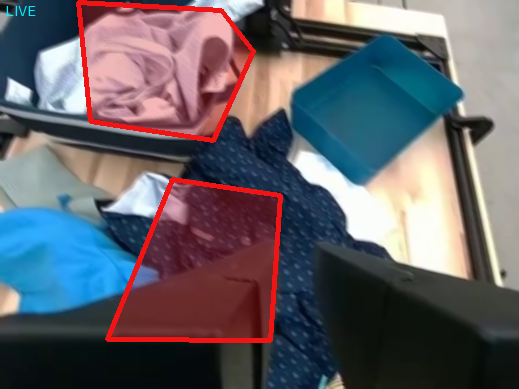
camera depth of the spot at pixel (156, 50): 45.5 cm.
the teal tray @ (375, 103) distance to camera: 65.4 cm.
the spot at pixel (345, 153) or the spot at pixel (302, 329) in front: The spot at pixel (302, 329).
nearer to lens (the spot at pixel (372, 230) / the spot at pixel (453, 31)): The spot at pixel (372, 230).
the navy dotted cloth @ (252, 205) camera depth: 47.7 cm.
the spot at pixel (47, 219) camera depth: 41.5 cm.
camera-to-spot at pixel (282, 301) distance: 41.3 cm.
